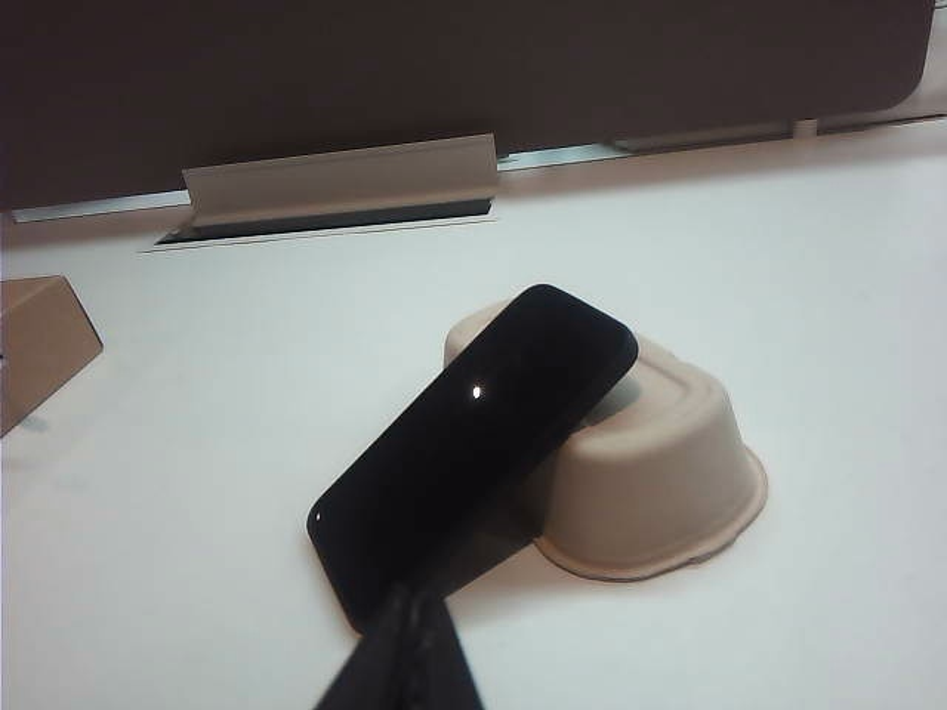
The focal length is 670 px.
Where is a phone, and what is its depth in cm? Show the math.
Location: (548, 358)
Opposite edges: (332, 584), (594, 309)
Size in pixels = sqrt((594 - 332)^2 + (584 - 309)^2) = 380 px
Actual size ≈ 16.5 cm
Depth = focal length * actual size / size in pixels = 670 * 16.5 / 380 = 29.1 cm
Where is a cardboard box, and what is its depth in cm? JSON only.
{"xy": [51, 340], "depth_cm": 49.2}
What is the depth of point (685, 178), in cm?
66.5
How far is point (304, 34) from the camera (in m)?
0.702
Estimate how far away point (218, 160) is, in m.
0.807
